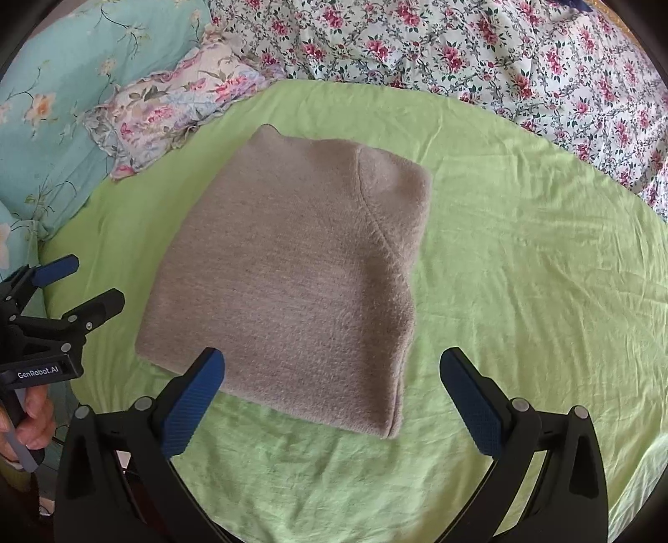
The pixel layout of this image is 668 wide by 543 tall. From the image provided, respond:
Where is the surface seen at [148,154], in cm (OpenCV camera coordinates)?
(-39.1, -26.1, 39.8)

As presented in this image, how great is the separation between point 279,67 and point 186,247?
0.553 meters

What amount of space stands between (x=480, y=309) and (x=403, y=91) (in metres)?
0.431

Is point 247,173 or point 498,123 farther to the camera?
point 498,123

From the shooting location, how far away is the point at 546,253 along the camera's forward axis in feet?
0.778

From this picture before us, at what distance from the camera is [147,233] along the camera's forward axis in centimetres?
30.2

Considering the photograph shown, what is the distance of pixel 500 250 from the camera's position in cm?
25.0

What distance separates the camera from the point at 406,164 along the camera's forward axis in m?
0.254

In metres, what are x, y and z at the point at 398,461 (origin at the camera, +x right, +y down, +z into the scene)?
(0.051, 0.141, 0.156)

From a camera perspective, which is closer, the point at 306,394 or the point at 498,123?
the point at 306,394

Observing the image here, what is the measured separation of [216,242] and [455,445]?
26.1 centimetres

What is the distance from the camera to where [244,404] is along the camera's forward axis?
18.5 centimetres

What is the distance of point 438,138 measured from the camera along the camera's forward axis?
0.332 metres

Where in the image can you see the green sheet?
(522,272)

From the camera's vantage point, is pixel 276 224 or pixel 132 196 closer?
pixel 276 224

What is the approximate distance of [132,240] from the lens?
0.974 ft

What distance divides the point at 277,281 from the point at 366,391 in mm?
100

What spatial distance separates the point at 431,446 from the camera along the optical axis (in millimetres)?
161
